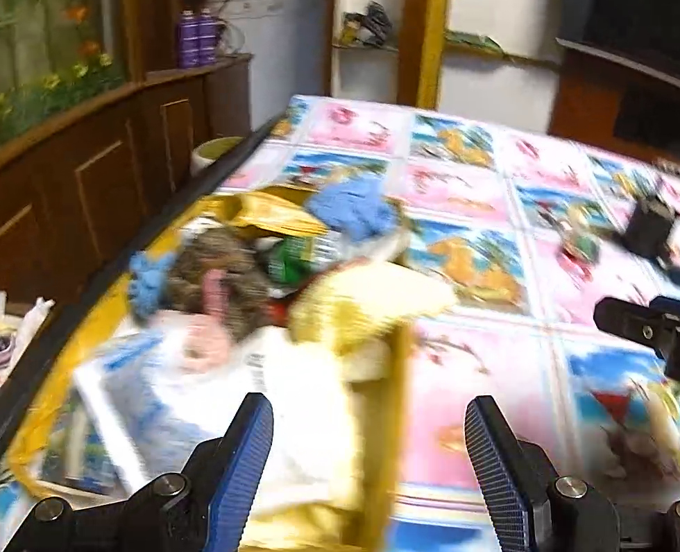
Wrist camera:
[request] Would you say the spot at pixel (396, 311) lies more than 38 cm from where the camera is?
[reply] No
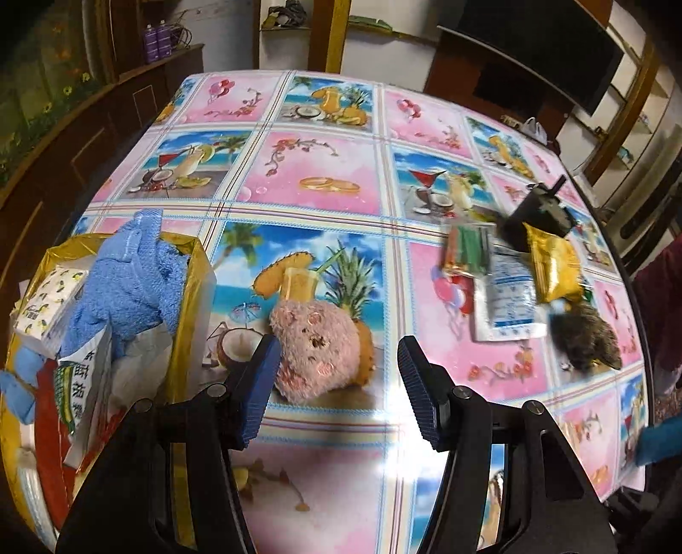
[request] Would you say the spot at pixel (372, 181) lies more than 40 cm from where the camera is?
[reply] No
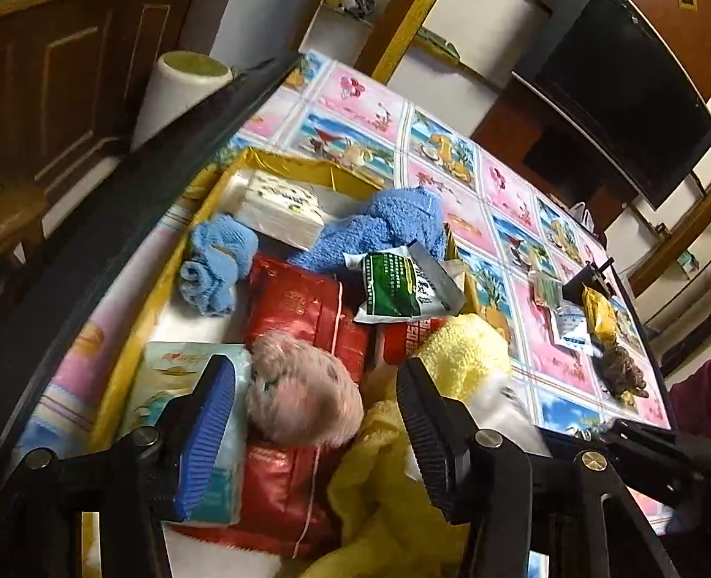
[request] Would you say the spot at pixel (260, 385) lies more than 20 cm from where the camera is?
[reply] No
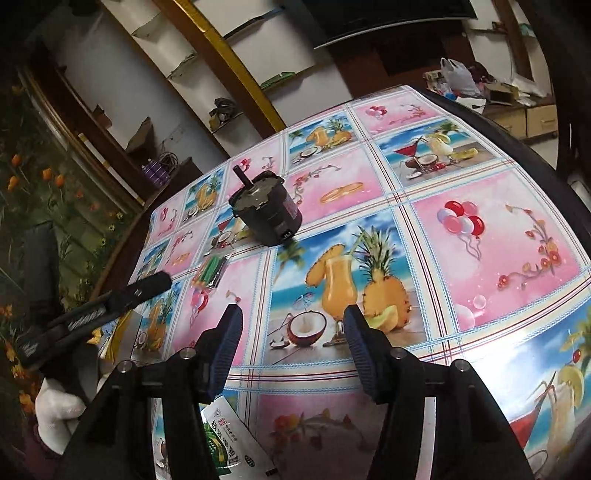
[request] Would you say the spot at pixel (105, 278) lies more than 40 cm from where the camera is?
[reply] Yes
